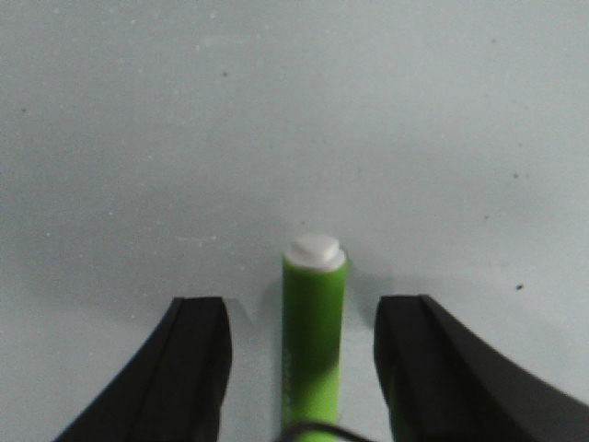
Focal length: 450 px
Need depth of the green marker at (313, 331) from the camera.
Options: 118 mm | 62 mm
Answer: 118 mm
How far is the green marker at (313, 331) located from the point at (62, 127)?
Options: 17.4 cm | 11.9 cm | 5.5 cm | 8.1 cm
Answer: 8.1 cm
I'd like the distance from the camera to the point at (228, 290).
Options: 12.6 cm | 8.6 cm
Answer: 12.6 cm
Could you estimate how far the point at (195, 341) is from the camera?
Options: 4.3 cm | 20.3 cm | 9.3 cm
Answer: 9.3 cm
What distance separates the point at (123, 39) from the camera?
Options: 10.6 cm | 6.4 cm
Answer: 10.6 cm
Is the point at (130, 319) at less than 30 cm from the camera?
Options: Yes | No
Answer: Yes
